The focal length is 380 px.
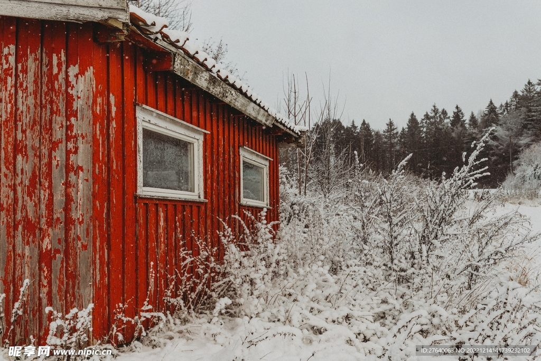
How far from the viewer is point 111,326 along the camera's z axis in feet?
11.2

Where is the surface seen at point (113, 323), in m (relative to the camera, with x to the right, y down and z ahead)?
(-1.43, 1.30, 3.43)

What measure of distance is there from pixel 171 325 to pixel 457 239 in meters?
3.72

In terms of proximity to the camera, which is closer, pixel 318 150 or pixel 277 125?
pixel 277 125

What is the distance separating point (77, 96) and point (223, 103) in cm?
244

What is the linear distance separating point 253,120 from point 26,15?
3.92 metres

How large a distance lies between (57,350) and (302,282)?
2493mm

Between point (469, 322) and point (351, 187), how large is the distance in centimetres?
1103

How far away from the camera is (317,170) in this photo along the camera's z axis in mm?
19594

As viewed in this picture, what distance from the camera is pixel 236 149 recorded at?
6.06 m

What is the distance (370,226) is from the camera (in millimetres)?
5309

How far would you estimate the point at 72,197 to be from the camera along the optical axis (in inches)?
128

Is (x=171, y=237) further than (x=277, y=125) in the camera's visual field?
No

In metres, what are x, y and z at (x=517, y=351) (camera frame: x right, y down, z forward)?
(2.34, 1.62, 3.57)

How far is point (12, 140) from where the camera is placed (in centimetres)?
332

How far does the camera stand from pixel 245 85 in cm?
557

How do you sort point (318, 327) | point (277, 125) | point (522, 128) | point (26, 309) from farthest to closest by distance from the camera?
point (522, 128)
point (277, 125)
point (318, 327)
point (26, 309)

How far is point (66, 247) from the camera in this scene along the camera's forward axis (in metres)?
3.23

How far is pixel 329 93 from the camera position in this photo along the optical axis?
50.9 feet

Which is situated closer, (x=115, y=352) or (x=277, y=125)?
(x=115, y=352)

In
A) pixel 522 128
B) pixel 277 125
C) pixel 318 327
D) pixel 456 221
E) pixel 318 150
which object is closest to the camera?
pixel 318 327

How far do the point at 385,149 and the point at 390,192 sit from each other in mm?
47067

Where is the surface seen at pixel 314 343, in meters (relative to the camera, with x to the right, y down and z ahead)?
(0.42, 1.56, 3.60)
